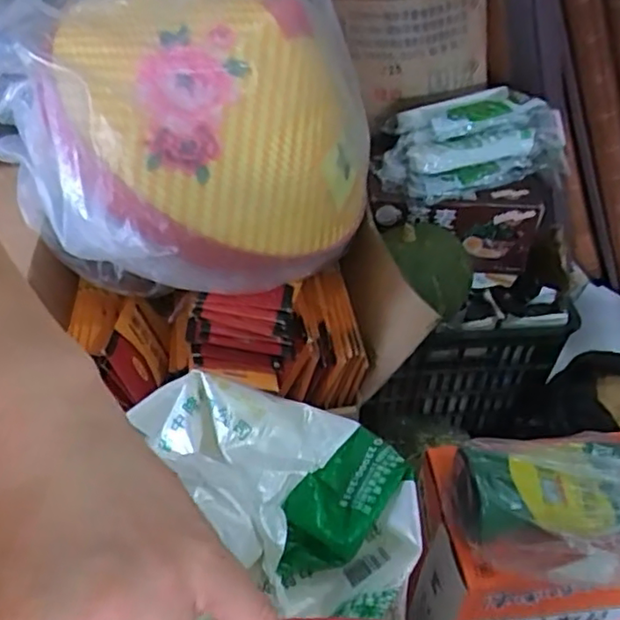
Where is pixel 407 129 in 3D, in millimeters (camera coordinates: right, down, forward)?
(144, -267, 958)

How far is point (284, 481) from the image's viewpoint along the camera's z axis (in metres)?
0.534

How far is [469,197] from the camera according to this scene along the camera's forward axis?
0.960 meters

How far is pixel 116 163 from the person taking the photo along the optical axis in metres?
0.617

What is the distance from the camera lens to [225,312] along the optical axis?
0.721 m

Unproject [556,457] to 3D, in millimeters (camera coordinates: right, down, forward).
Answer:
(238, 142, 623)

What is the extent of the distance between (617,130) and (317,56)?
72.7cm

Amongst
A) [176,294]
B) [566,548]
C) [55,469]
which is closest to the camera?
[55,469]

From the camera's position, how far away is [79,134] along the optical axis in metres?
0.628

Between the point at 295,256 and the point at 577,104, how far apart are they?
70.8cm

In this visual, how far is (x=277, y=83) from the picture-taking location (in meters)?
0.665

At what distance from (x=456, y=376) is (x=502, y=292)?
151mm

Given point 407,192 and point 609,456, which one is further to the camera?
point 407,192

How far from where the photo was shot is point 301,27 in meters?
0.705

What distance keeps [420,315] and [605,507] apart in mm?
280

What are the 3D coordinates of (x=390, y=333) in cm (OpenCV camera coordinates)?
(9.8, 2.9, 79.1)

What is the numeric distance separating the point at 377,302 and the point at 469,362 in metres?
0.268

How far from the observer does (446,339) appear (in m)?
0.945

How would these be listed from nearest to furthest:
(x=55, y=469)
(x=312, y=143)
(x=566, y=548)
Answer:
(x=55, y=469) < (x=566, y=548) < (x=312, y=143)

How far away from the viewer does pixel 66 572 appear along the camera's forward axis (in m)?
0.191

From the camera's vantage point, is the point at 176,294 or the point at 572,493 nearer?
the point at 572,493

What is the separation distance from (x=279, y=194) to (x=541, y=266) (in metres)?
0.492

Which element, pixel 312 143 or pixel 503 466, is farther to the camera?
pixel 312 143
